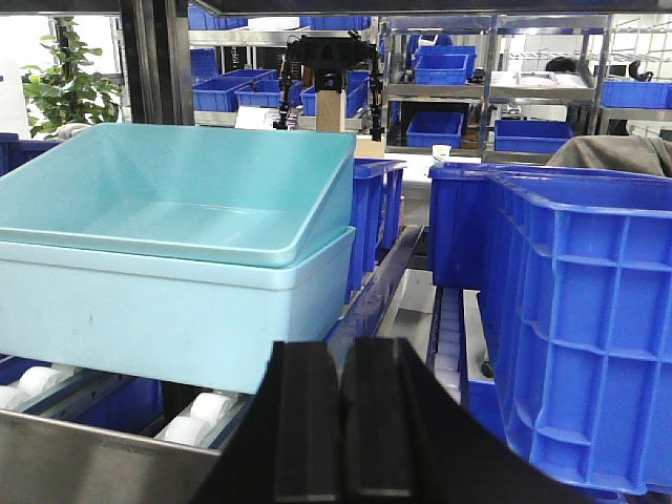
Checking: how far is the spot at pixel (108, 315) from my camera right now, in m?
It's about 0.407 m away.
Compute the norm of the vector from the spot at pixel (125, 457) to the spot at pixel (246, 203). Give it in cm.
Roughly 33.1 cm.
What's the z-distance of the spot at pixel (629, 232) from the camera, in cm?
Its depth is about 28.9 cm.
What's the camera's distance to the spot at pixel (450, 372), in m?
0.496 m.
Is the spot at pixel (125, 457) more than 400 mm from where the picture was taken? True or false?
false
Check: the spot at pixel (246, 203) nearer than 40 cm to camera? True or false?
false
